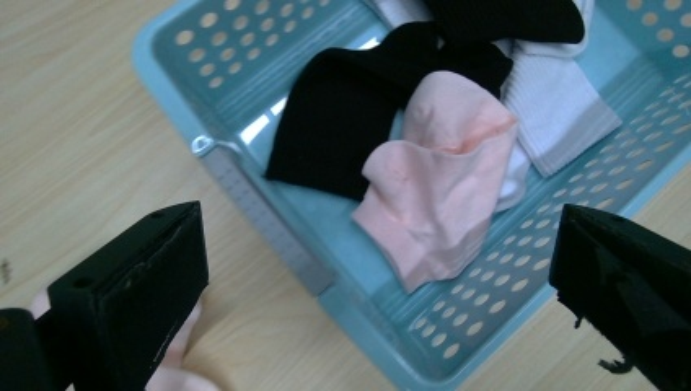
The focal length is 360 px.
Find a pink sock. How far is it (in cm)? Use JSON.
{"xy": [437, 199], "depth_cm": 21.2}
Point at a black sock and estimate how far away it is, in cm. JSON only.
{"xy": [343, 114], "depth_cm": 23.8}
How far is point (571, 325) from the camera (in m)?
0.237
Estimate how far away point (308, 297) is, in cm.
23.1
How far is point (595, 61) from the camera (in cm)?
25.7
